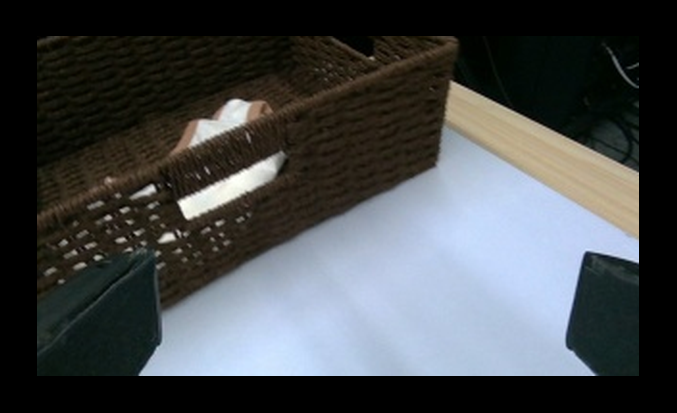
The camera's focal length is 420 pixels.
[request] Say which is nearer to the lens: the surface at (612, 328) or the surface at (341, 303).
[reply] surface at (612, 328)
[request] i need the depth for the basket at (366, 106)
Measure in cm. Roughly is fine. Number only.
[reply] 30
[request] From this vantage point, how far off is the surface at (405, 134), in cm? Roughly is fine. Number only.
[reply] 35
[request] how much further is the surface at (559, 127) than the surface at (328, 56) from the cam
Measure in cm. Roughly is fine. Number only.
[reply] 87
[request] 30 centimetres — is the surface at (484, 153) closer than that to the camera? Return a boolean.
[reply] False
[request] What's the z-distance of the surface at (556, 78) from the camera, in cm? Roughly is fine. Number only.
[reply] 127
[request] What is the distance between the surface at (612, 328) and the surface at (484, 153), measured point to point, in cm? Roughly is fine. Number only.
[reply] 35
